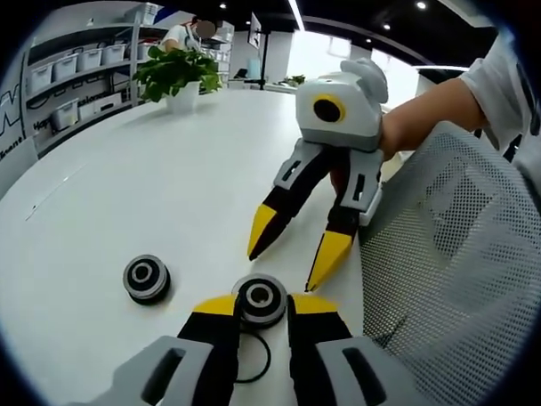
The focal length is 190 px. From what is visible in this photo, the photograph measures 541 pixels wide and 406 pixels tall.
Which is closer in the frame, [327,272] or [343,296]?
[327,272]

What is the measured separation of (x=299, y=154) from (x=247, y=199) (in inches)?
3.65

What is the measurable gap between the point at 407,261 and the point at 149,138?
0.573 m

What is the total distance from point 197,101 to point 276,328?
1041 mm

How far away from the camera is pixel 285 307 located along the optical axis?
13.3cm

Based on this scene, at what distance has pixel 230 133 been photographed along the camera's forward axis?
437 millimetres

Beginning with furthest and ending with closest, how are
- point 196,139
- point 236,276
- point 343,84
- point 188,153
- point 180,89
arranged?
point 180,89 > point 196,139 > point 188,153 > point 236,276 > point 343,84

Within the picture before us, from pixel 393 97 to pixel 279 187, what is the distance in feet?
18.688

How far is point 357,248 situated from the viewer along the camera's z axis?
0.640ft

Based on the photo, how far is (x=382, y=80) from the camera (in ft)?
0.365

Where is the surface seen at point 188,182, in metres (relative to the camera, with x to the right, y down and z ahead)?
(-0.121, -0.031, 0.257)

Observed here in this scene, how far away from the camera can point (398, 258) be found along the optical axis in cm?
17.1

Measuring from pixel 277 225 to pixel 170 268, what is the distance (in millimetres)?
107

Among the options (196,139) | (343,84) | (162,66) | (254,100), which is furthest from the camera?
(254,100)

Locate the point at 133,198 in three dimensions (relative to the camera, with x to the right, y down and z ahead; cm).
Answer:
(-19.2, -0.7, 21.3)

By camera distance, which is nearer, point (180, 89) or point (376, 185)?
point (376, 185)

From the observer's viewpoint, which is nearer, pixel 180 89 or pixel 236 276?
pixel 236 276

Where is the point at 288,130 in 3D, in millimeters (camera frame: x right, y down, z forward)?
(52, -209, 514)

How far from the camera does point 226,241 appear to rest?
18.4cm

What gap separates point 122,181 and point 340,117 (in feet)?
1.065

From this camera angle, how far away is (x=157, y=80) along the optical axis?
0.502 metres

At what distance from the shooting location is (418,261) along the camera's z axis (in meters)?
0.144

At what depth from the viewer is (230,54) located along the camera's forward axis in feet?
11.286
